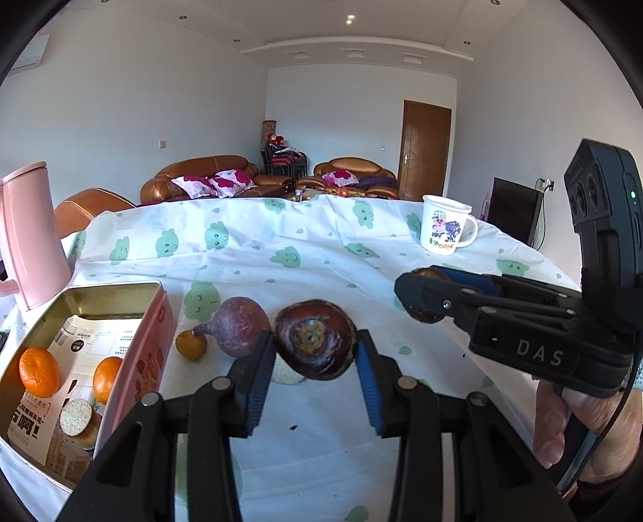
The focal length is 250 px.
Operator: Need depth of the pink tin at pixel (133, 353) from the camera. Use inches. A rough figure will do. Leave out the unit.
Robot: 5
Operator: Need depth of the surface at (145, 325) from the camera. Use inches. A rough figure will do. Leave out the unit.
Robot: 6
Operator: Need depth of the surface at (253, 136) from the camera. Use inches. A rough figure will do. Leave out the unit.
Robot: 151
Operator: Need depth of the surface at (486, 335) from the camera. Use inches. A rough figure will do. Leave out the unit.
Robot: 3
